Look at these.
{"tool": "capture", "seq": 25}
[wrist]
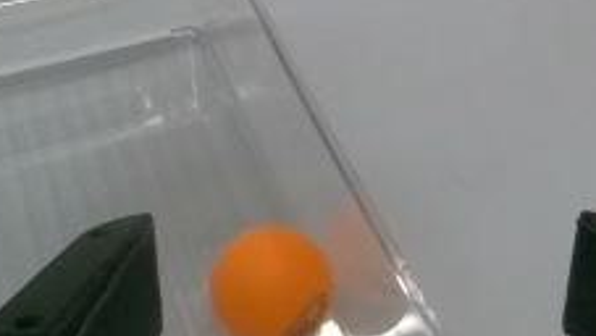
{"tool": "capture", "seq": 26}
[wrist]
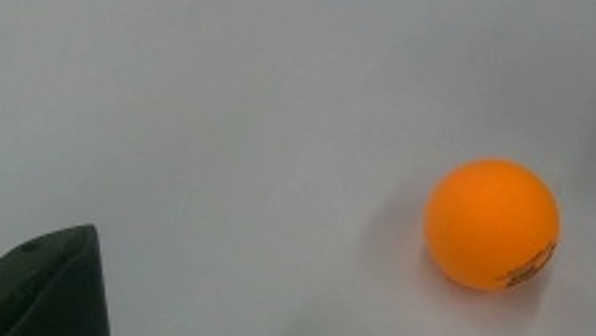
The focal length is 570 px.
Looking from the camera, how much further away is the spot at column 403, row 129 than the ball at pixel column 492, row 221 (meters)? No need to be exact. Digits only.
0.08
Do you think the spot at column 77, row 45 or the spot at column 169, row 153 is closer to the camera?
spot at column 169, row 153
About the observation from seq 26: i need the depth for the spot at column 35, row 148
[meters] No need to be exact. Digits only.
0.21
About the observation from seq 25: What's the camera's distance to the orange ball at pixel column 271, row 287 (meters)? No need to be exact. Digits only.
0.17
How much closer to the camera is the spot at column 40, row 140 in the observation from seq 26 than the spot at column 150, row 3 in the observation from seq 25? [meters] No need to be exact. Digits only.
0.08
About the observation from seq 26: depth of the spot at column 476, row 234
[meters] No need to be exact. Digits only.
0.16
